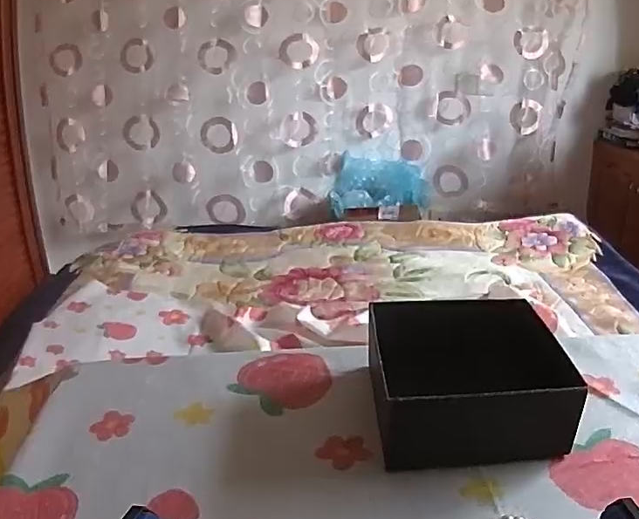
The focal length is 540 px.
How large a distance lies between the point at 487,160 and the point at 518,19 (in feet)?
2.09

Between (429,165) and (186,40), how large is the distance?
3.698 feet

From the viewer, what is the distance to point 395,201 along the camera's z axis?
204.7 cm

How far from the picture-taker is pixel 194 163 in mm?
2154

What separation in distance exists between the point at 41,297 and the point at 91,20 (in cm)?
135.2

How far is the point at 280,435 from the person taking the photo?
352mm

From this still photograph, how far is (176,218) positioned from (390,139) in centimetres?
94.6

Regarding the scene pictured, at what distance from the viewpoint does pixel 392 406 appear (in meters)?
0.29

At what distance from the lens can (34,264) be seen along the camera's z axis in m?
1.26

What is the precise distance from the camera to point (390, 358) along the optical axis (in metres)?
0.41

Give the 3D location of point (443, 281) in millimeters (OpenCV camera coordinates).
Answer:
(290, 49, 1245)

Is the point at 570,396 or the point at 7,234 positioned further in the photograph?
the point at 7,234

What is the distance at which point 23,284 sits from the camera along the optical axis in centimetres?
119.0

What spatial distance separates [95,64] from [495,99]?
1.64m

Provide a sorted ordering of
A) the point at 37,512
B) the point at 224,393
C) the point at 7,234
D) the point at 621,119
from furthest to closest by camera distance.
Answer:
1. the point at 621,119
2. the point at 7,234
3. the point at 224,393
4. the point at 37,512

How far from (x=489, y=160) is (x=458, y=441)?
2.05 metres

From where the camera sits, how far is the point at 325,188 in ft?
7.35

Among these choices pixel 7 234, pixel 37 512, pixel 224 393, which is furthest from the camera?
pixel 7 234

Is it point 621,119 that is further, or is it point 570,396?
point 621,119

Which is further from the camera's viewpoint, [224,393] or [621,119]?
[621,119]

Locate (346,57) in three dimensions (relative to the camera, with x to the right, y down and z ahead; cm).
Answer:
(8.8, -81.8, 205.3)

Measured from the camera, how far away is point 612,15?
6.453 ft

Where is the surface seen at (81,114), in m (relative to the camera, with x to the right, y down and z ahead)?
(-0.992, -0.633, 2.040)
